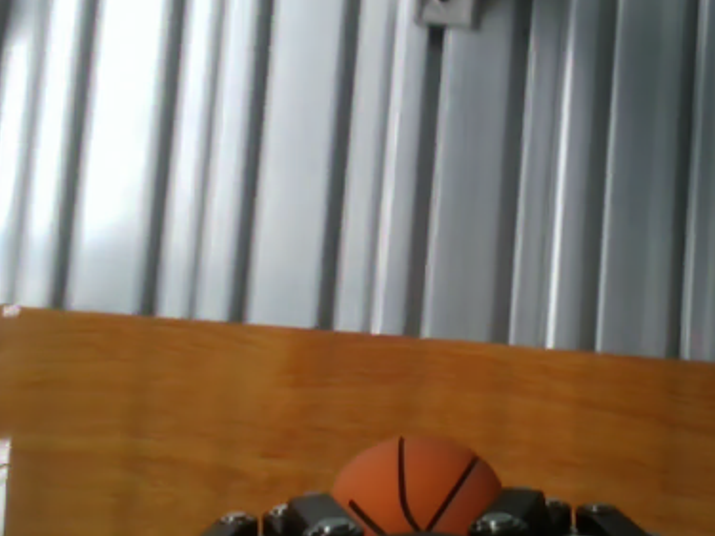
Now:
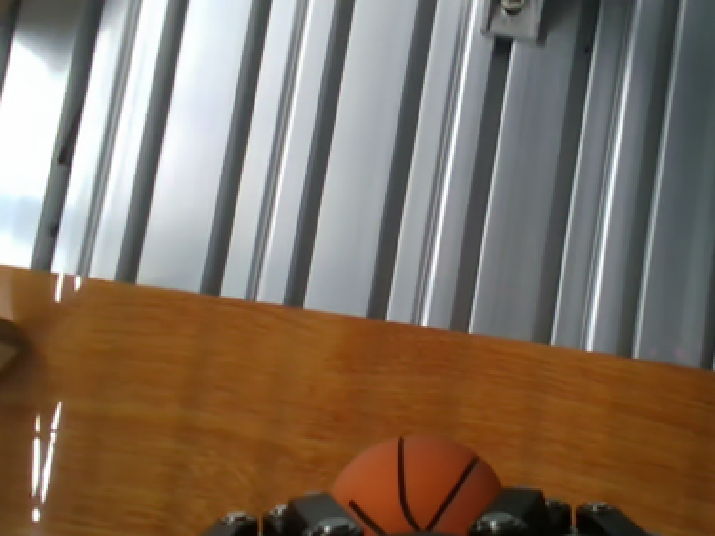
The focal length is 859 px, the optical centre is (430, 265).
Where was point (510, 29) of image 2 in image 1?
[442, 16]
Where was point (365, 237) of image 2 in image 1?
[306, 245]
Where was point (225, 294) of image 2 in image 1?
[162, 314]
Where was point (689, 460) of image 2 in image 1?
[659, 455]
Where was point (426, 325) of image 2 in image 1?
[378, 332]
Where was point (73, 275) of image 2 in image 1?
[0, 305]
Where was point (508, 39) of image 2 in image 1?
[441, 26]
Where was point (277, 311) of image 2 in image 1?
[219, 329]
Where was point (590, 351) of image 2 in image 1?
[550, 349]
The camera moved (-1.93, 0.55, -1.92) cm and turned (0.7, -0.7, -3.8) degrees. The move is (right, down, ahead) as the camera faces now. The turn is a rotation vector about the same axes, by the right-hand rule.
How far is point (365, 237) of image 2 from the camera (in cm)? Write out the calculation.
Same point in image 1: (306, 245)
Lens distortion: small
With the camera's turn undone = (306, 245) rotated by (-0.7, 0.7, 3.8) degrees = (318, 248)
Shift in x = 318 − 365 = -47 px
Pixels from centre = 318 − 430 = -112 px
Depth = (focal length × move right − pixels from centre × move ahead) / shift = (859 × (-1.93) − (-112) × (-1.92)) / (-47) = (-1657.87 − 215.04) / (-47) = -1872.91 / (-47) = 39.8 cm
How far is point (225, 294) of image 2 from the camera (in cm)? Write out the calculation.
Same point in image 1: (162, 314)
Lens distortion: small
With the camera's turn undone = (162, 314) rotated by (-0.7, 0.7, 3.8) degrees = (170, 307)
Shift in x = 170 − 225 = -55 px
Pixels from centre = 170 − 430 = -260 px
Depth = (focal length × move right − pixels from centre × move ahead) / shift = (859 × (-1.93) − (-260) × (-1.92)) / (-55) = (-1657.87 − 499.2) / (-55) = -2157.07 / (-55) = 39.2 cm
